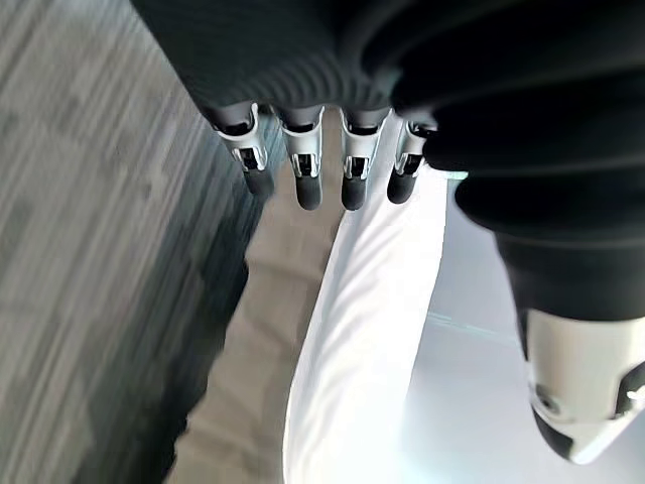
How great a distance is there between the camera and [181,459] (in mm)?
629

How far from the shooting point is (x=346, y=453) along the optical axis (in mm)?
586

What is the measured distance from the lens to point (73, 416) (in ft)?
2.27

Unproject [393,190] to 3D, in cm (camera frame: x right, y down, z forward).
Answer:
(3.3, -3.7, 16.4)

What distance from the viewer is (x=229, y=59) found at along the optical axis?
2.78 inches

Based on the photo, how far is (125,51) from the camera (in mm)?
599

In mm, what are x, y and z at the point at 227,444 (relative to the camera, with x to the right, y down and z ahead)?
(-200, 357, 614)

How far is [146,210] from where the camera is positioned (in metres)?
0.72

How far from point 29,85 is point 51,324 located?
16.63 inches

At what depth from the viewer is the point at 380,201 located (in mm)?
603

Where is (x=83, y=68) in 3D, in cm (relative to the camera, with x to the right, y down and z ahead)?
(-43.1, -33.6, 54.6)

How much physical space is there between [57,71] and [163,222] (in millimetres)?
336

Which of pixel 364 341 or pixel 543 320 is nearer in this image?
pixel 543 320

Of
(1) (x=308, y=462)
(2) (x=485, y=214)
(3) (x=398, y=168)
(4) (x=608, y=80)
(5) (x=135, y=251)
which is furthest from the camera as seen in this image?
(5) (x=135, y=251)

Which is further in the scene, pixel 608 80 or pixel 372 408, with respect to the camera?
pixel 372 408

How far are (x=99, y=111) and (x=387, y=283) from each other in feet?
2.06

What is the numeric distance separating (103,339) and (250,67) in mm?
833

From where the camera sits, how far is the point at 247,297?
670 mm

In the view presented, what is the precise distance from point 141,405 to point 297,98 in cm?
100.8

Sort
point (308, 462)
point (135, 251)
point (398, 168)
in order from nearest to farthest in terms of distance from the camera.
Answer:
point (398, 168) → point (308, 462) → point (135, 251)

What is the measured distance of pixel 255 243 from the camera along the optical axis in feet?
2.19

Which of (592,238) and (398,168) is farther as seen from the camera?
(398,168)

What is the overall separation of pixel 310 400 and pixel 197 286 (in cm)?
52.3
